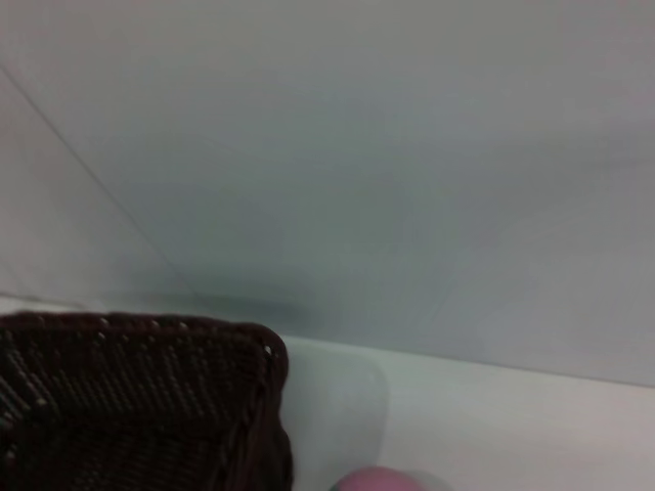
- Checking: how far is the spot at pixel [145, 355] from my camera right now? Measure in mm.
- 395 millimeters.
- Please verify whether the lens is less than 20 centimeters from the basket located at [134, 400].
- No.
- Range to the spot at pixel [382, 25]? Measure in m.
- 0.227 meters.
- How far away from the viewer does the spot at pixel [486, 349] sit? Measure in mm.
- 384 millimeters.
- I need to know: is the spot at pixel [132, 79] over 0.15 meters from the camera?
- Yes.
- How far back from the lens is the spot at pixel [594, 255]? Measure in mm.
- 284 millimeters.
